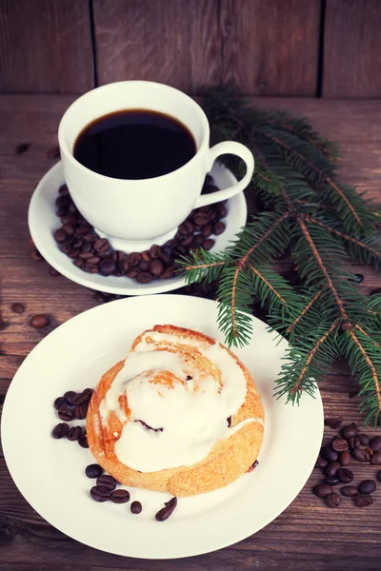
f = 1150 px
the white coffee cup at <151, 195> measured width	4.0 inches
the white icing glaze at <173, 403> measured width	3.3 inches
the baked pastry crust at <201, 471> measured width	3.9 inches
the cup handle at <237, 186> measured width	1.2 inches
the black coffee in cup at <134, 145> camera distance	29.1 inches
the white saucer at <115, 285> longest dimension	5.5 inches
